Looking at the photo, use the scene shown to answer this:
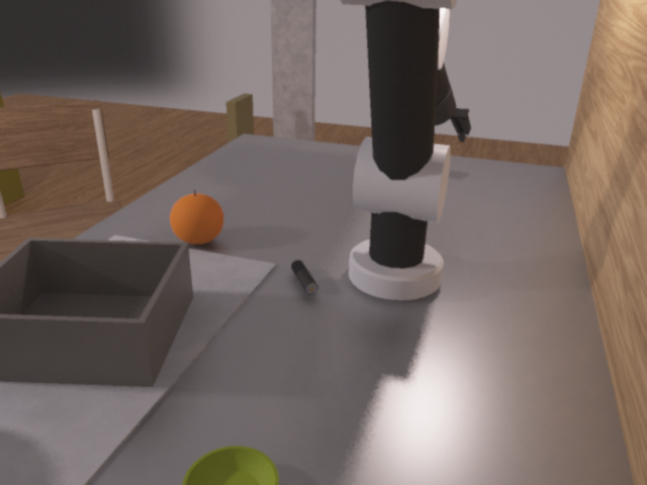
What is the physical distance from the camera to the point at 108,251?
697 millimetres

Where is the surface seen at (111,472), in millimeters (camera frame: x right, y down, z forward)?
(-178, 194, 483)

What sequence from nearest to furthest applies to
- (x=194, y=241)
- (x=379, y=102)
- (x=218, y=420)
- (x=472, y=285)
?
(x=218, y=420), (x=379, y=102), (x=472, y=285), (x=194, y=241)

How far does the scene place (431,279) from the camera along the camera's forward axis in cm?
73.3

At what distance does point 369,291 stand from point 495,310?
0.524 ft

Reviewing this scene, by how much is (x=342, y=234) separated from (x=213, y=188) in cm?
30.6

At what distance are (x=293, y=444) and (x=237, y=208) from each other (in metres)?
0.552

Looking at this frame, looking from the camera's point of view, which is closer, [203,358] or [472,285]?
[203,358]

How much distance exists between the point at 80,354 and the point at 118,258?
0.167 m

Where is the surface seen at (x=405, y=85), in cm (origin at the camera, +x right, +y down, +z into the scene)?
(8.4, -16.0, 58.3)

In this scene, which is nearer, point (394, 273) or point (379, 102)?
point (379, 102)

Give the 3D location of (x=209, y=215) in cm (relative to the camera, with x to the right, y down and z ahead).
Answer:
(-16.5, -3.9, 83.4)

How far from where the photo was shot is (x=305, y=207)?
1.006 meters

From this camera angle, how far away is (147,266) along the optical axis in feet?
2.310

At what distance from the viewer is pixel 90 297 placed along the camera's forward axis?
71.8cm

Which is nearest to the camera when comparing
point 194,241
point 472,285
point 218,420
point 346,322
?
point 218,420

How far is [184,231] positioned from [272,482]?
1.493ft

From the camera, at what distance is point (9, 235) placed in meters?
1.963

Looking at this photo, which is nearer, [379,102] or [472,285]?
[379,102]

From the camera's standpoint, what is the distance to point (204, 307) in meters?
0.708

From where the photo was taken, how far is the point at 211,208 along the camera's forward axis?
839 millimetres

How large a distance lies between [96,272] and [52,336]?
16.9cm

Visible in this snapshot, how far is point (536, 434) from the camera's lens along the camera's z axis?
1.740 feet
